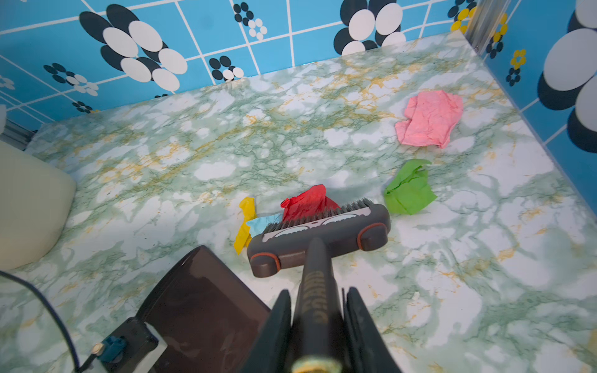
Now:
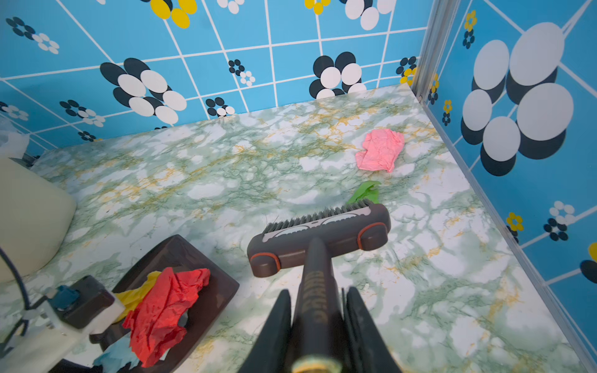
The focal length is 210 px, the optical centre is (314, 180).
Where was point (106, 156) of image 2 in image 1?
[104, 129]
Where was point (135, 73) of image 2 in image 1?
[121, 25]
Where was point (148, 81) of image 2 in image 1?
[139, 36]
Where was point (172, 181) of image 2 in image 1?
[176, 159]
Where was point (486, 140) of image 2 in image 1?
[582, 103]
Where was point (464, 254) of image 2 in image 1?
[549, 259]
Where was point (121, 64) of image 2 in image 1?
[104, 14]
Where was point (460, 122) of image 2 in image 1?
[539, 80]
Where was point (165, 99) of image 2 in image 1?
[161, 59]
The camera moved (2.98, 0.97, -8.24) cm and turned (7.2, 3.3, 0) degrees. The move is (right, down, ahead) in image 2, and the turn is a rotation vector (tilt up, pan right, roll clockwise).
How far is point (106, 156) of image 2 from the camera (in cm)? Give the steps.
Same point in image 1: (104, 129)
Lens distortion: small
Without the rotation = (104, 129) rotated by (-7.2, -3.3, 0) degrees = (84, 154)
Parallax in x = 84 − 106 = -22 px
Pixels from centre = 84 − 314 = -230 px
Depth = (focal length × move right − pixels from centre × move ahead) / parallax = (210 × 2.98 − (-230) × (-8.24)) / (-22) = (625.8 − 1895.2) / (-22) = -1269.4 / (-22) = 57.7 cm
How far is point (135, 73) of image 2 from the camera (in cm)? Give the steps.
Same point in image 1: (121, 25)
Lens distortion: small, but non-square pixels can throw off triangulation
Depth by eye ≈ 50.2 cm
